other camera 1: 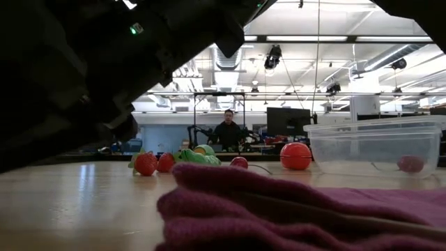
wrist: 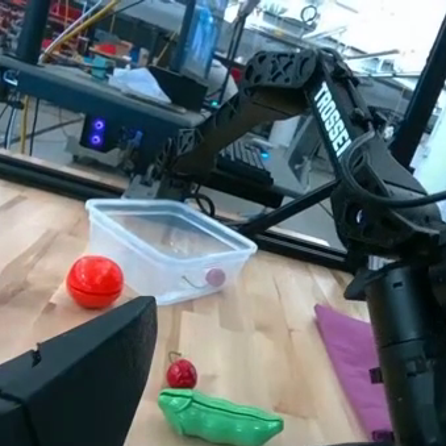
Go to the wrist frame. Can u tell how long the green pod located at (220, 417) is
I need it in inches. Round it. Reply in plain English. The true length of the green pod located at (220, 417), not its pixel size, is 4 inches.
